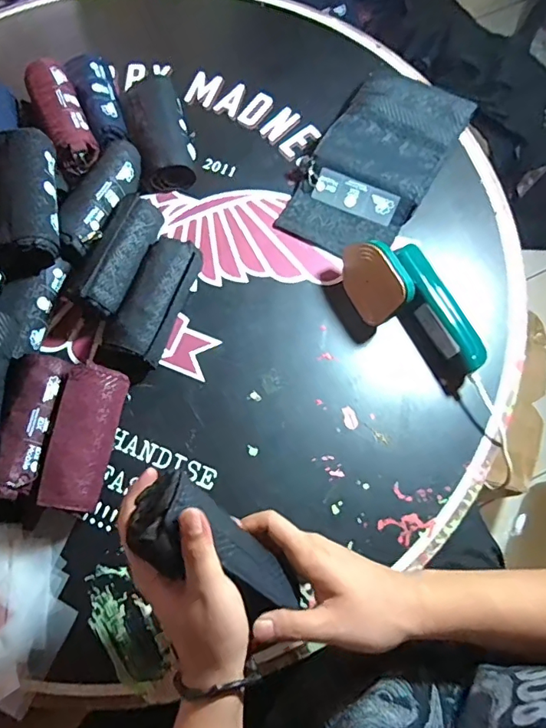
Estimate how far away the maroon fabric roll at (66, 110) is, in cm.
60.1
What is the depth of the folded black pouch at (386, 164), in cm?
62.2
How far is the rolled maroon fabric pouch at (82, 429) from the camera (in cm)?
51.3
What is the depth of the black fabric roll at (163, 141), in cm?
64.1
